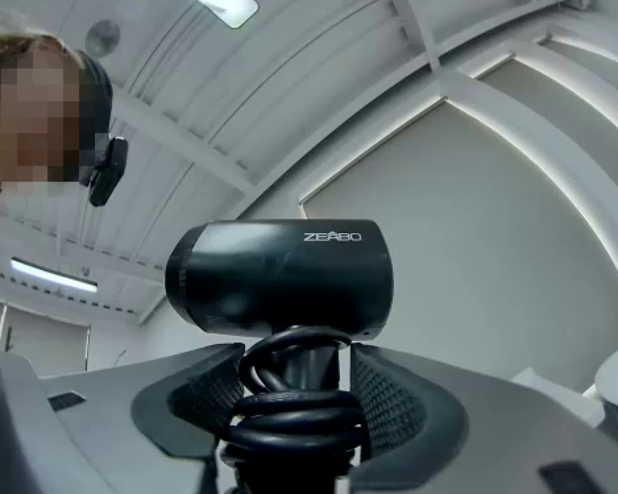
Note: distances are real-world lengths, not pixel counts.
The vector from point column 446, row 82 to point column 157, row 304 has a length of 4.7 metres.
Seen from the camera, of point column 195, row 336 and point column 446, row 82 the further one is point column 195, row 336.
Point column 237, row 272 appears at a camera distance of 0.1 metres.
Seen from the camera, point column 157, row 304 lies at a depth of 2.8 metres.
Between point column 426, row 273 and point column 264, row 138, the one more in the foreground is point column 426, row 273.
